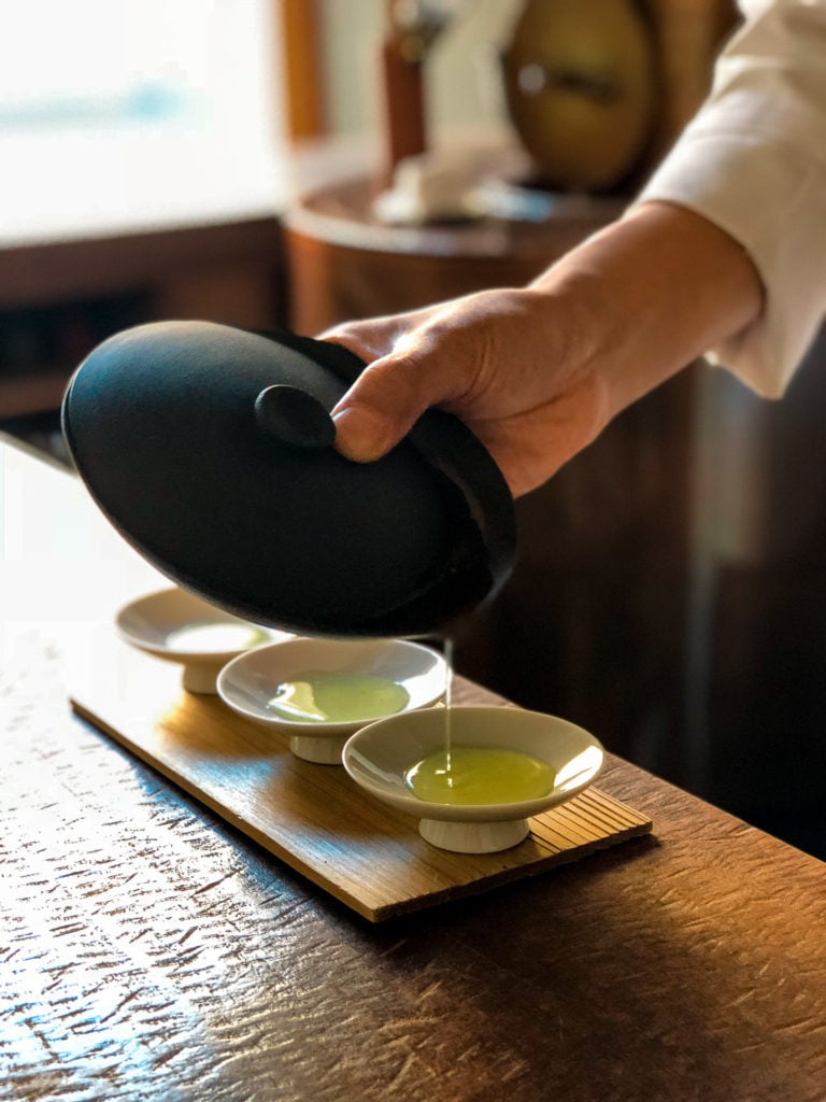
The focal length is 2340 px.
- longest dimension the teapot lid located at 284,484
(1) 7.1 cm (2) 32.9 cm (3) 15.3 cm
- 3
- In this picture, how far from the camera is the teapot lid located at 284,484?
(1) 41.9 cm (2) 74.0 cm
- 2
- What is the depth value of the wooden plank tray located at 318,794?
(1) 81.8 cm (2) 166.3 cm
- 1
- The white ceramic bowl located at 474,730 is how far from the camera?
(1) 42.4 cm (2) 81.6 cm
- 2
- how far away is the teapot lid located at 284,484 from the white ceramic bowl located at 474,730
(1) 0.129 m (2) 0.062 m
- 1
